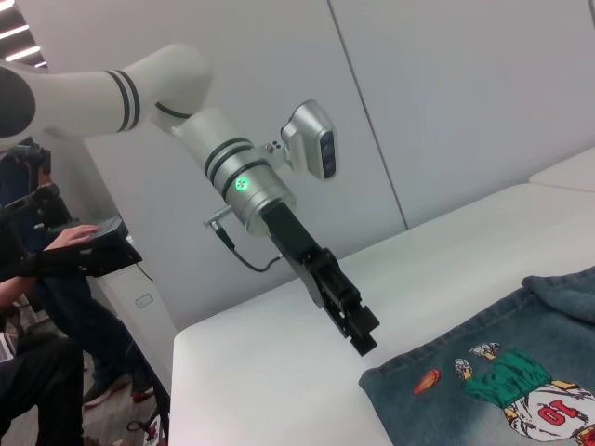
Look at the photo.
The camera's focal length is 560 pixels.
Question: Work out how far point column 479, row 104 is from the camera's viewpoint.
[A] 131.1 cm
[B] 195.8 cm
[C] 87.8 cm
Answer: C

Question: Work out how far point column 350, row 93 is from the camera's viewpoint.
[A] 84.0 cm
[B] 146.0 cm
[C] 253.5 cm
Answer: A

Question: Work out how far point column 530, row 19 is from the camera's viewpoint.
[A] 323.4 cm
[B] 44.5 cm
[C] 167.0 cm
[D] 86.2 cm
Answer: D

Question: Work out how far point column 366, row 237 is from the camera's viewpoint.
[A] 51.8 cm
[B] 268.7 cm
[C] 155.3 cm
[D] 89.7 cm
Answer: D

